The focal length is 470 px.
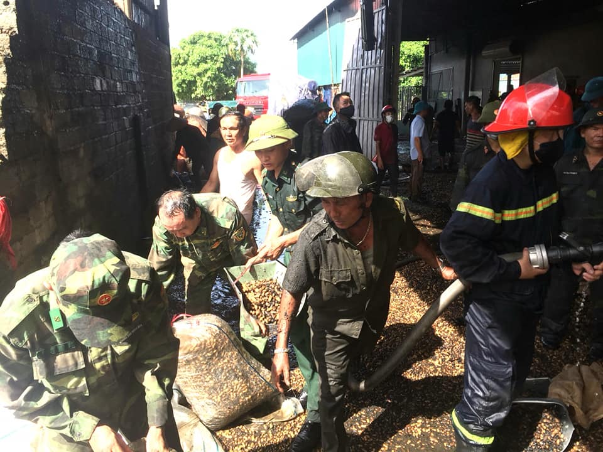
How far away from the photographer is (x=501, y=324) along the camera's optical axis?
230 cm

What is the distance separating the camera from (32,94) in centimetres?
329

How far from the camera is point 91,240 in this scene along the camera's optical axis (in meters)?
1.83

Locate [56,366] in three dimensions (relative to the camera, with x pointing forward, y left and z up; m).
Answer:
(1.91, 0.99, -0.57)

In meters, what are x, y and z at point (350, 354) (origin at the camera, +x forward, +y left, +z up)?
(2.58, -0.27, -0.70)

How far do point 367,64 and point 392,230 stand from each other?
6332 mm

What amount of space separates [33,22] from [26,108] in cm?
68

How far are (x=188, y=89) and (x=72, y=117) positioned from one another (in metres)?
45.5

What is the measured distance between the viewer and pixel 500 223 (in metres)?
2.25

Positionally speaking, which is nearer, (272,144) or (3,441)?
(3,441)

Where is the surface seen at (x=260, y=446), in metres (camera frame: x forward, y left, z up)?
(2.94, 0.26, -1.37)

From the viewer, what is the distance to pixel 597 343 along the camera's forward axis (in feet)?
11.7

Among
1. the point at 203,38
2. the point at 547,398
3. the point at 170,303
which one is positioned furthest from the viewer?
the point at 203,38

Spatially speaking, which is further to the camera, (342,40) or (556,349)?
(342,40)

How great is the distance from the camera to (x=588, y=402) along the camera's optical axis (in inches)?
116

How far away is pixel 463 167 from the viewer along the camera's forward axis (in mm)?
4641

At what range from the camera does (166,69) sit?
35.3 ft

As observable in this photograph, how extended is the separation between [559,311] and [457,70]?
1391cm

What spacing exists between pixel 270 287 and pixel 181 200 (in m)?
1.35

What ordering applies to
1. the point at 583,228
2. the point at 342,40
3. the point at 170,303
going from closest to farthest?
the point at 583,228
the point at 170,303
the point at 342,40

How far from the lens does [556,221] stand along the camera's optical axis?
240cm

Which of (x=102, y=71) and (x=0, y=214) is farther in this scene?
(x=102, y=71)

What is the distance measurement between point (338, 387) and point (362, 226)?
88 centimetres
